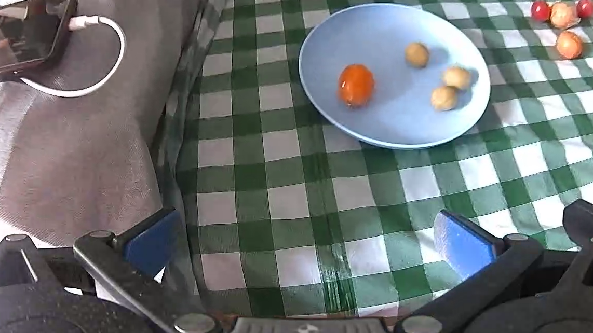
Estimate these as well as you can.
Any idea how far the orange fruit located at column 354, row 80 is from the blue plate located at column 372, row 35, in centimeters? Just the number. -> 9.4
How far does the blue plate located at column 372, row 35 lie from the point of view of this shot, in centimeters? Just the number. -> 43.0
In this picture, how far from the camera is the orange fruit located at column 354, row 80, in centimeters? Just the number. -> 36.2
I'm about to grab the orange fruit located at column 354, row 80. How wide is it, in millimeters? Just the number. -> 33
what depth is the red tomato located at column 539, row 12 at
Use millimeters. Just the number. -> 444
